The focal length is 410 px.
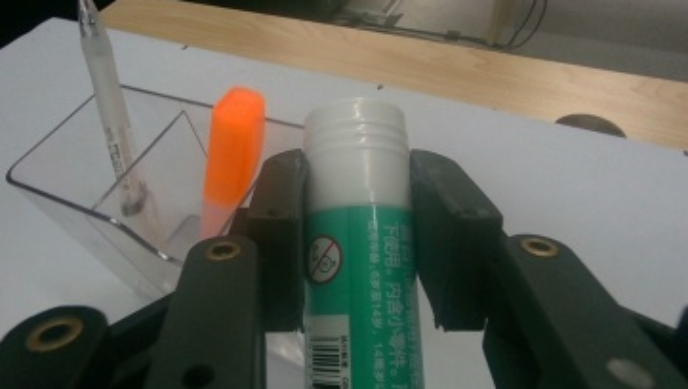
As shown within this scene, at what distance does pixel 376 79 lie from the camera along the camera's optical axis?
365 mm

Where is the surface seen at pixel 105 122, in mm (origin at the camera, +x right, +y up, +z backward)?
(-106, 32, -179)

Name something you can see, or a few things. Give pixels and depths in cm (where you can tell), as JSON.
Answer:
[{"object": "glue stick", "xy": [359, 246]}, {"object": "clear pen", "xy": [113, 121]}, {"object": "orange highlighter", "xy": [231, 151], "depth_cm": 14.8}, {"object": "holder", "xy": [58, 197]}]

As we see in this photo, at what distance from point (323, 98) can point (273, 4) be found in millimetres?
1277

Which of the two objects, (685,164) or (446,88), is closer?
(685,164)

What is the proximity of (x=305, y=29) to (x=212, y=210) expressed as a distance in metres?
0.319

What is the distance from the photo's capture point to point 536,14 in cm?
158.6

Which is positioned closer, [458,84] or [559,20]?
[458,84]

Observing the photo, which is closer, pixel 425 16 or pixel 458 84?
pixel 458 84

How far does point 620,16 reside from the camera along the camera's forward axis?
1.560 meters

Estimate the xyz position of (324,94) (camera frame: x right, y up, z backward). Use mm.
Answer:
(-15, 79, -324)

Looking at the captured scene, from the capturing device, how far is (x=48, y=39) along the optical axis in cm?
42.2

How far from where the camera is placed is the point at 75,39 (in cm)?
41.6

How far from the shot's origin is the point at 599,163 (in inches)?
10.29

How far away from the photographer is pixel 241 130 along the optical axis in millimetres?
145

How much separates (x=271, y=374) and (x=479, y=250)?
0.153 m

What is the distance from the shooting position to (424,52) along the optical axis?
382 mm

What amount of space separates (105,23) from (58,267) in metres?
0.353
